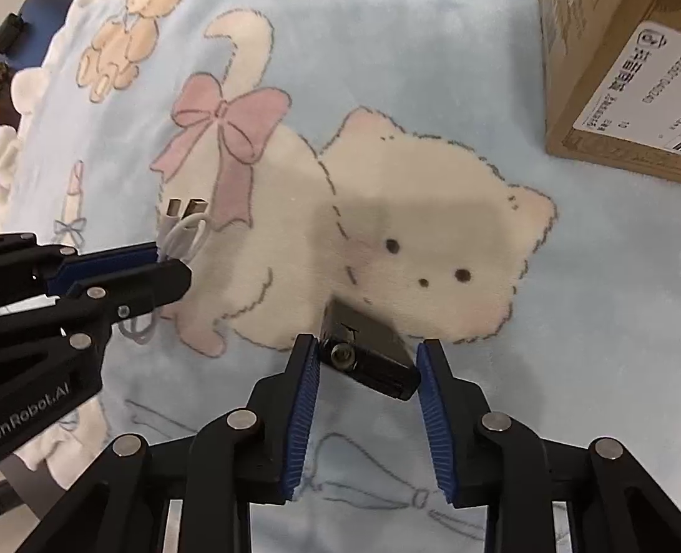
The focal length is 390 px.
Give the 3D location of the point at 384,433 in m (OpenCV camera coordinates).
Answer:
(0.021, 0.078, 0.178)

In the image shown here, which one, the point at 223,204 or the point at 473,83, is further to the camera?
the point at 223,204

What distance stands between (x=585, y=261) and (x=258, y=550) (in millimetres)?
247

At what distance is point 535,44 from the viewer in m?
0.162

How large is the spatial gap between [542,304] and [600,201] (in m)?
0.059

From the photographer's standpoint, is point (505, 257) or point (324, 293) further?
point (324, 293)

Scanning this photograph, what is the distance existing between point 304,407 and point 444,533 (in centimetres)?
13.8

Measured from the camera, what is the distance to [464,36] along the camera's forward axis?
0.573ft

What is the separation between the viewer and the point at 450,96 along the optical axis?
0.177 metres

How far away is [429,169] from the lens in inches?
7.05

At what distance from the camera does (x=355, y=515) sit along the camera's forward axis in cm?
17.9

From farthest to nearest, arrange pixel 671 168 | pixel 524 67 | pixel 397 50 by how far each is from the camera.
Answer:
pixel 397 50 > pixel 524 67 > pixel 671 168

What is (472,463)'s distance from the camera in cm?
6.8

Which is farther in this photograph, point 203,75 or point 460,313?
point 203,75

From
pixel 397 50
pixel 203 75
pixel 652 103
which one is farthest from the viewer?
pixel 203 75

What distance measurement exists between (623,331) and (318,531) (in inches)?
7.60

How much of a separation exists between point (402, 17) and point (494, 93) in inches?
2.92

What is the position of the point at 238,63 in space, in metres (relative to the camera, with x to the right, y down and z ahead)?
(-0.068, -0.135, 0.215)

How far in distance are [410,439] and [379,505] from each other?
4.3cm

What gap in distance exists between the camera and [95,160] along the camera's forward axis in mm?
246

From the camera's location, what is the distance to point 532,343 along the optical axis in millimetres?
161

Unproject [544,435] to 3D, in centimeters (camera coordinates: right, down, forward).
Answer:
(9.7, 7.9, 15.5)

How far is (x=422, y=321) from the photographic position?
6.96 inches
